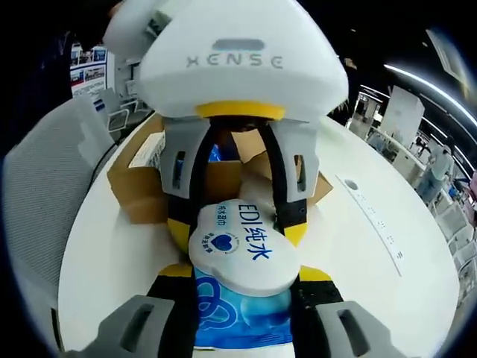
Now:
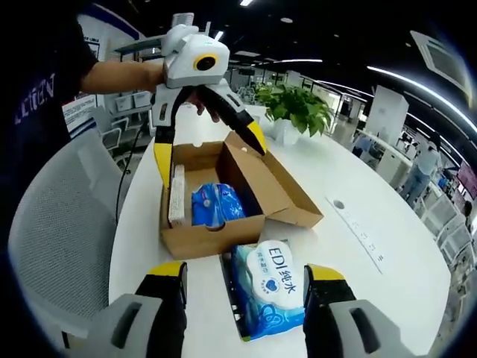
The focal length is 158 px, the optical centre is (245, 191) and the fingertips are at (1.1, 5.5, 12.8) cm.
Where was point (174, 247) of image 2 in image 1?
[123, 199]
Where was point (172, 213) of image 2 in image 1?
[134, 163]
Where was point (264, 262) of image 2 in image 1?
[224, 214]
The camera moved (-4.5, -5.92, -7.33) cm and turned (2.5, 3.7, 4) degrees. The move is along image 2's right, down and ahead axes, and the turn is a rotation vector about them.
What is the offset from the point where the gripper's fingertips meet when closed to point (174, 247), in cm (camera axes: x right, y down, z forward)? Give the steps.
Same point in image 1: (123, 199)
Lens distortion: too large to triangulate
Depth ≈ 21.1 cm
Right of the camera ≈ -10.9 cm
Down from the camera ≈ 8.5 cm
Offset = (right, down, depth) - fingertips = (-10.9, 8.5, 21.1) - (1.1, 5.5, 12.8) = (-12.0, 3.0, 8.3) cm
If I closed now, would that point be between the fingertips? no
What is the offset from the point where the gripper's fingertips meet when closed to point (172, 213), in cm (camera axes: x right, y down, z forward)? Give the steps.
Same point in image 1: (134, 163)
Lens distortion: too large to triangulate
Depth ≈ 24.1 cm
Right of the camera ≈ -12.2 cm
Down from the camera ≈ 3.6 cm
Offset = (right, down, depth) - fingertips = (-12.2, 3.6, 24.1) - (1.1, 5.5, 12.8) = (-13.3, -1.9, 11.3) cm
If I closed now, would that point be between the fingertips? no
